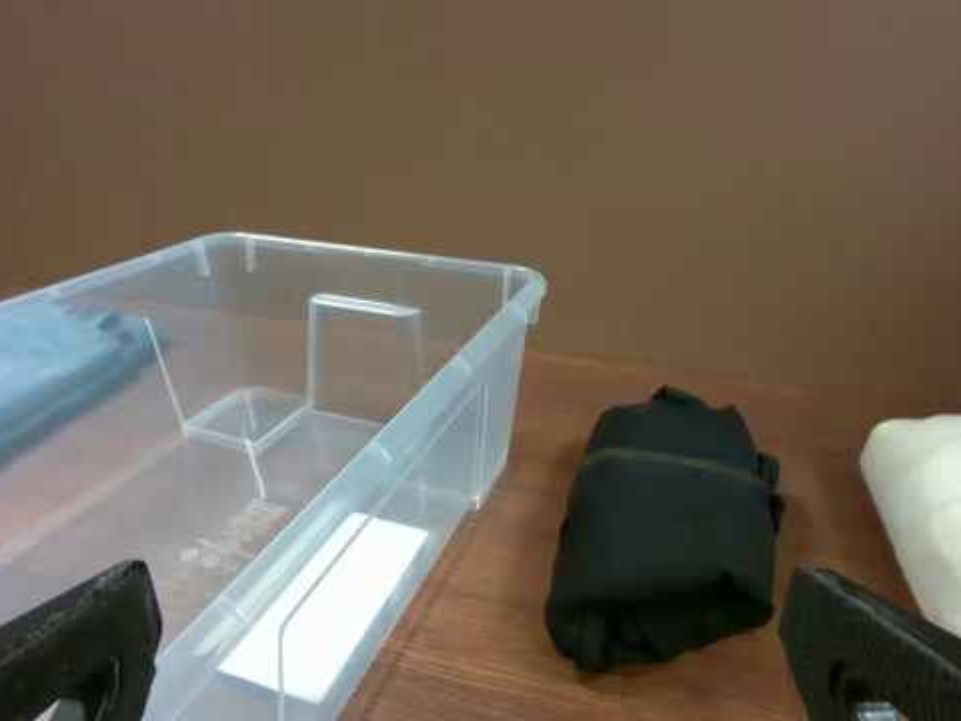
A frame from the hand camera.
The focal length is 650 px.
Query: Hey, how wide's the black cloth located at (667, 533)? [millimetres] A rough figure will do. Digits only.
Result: 106
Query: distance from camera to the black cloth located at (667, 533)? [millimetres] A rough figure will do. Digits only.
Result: 319
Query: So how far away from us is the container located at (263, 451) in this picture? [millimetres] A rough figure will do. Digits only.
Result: 470
